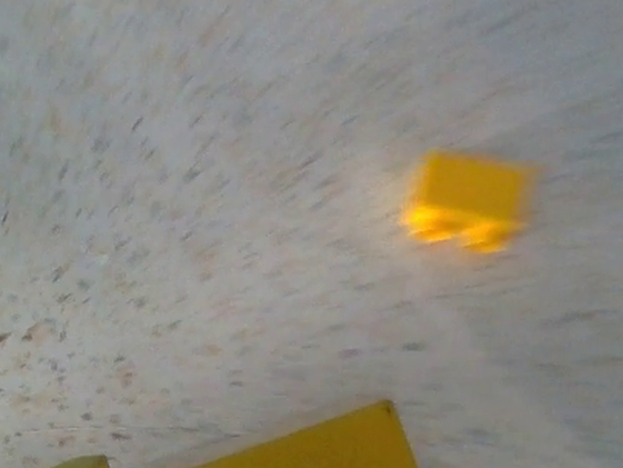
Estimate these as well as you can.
[request] For a 3 inches opening, is the small yellow lego located at [471, 197] narrow enough? Write 1 for yes and 0 for no.
[reply] 1
